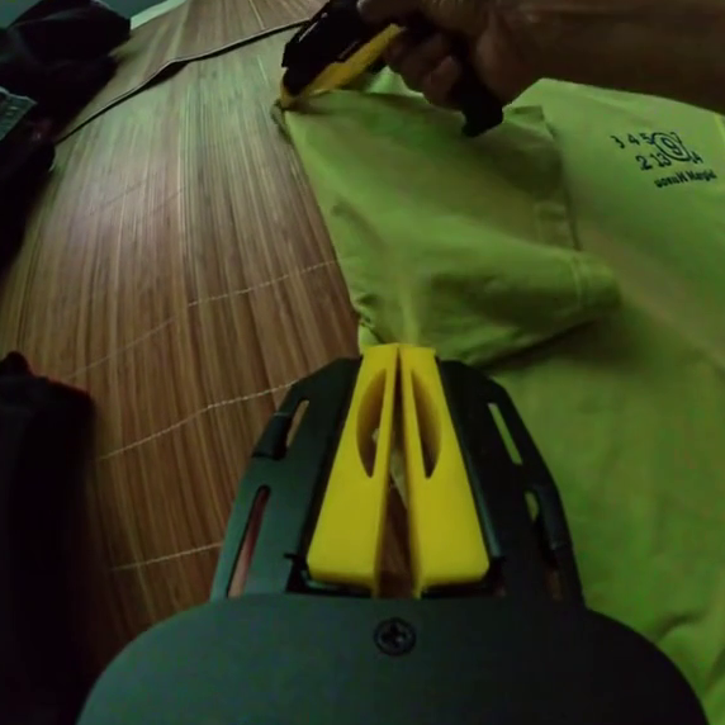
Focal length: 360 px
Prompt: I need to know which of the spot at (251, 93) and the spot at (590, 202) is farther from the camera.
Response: The spot at (251, 93)

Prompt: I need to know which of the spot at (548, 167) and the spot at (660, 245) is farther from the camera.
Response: The spot at (548, 167)

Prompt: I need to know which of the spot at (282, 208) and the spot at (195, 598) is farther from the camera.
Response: The spot at (282, 208)

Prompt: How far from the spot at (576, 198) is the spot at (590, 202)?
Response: Around 13 mm

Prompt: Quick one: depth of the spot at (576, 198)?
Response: Around 252 mm

